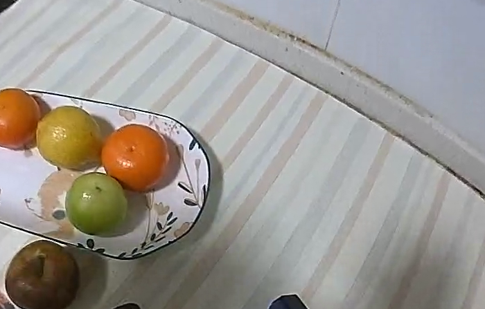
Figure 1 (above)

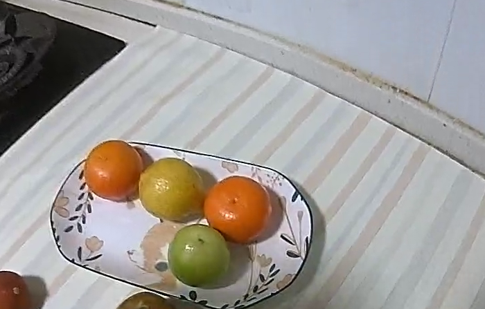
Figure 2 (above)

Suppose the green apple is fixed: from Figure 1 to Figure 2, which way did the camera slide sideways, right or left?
Left
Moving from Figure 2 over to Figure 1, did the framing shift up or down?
Down
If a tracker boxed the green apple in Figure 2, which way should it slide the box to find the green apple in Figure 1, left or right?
Left
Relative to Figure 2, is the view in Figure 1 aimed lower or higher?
Lower
